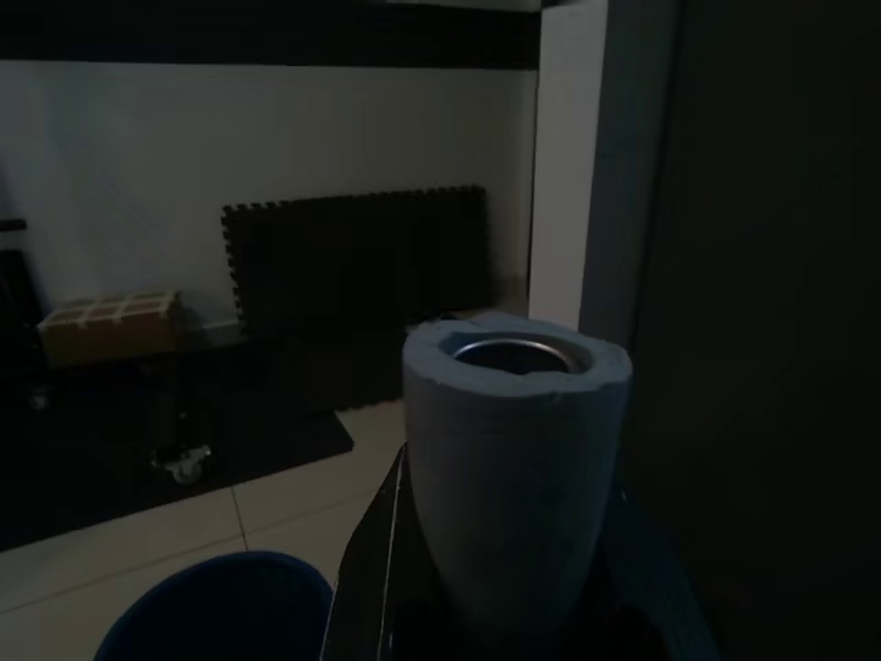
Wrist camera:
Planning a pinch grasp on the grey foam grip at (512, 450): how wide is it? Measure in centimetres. Maybe 2.2 cm.
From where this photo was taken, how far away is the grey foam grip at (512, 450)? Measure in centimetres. 5.7 cm.
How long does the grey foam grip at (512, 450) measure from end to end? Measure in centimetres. Looks like 4.0 cm.
